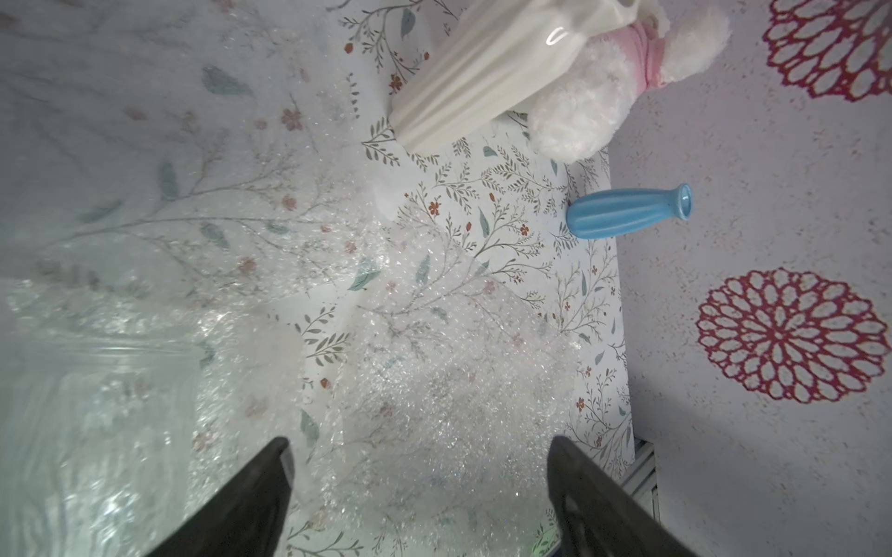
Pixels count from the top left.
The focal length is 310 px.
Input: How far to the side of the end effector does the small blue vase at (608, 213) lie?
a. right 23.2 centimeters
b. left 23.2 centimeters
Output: a
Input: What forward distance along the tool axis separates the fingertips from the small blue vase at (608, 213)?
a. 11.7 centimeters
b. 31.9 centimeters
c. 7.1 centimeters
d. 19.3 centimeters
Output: b
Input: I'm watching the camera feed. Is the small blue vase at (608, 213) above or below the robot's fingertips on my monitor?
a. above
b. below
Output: a
